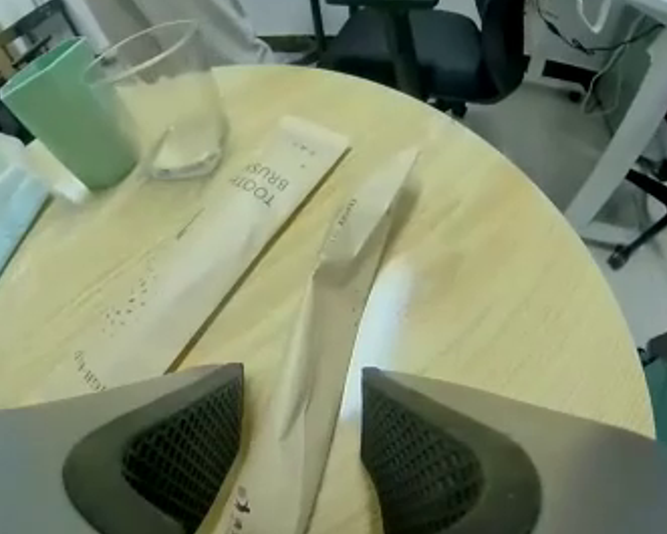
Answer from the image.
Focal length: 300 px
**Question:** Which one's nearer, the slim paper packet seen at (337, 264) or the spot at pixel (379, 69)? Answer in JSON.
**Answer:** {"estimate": "slim paper packet seen at (337, 264)"}

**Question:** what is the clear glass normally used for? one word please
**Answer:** drinking

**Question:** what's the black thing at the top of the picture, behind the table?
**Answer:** it's a black office chair.

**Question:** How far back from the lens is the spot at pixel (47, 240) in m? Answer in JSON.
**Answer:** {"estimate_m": 0.19}

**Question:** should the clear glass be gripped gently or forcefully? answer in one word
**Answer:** gently

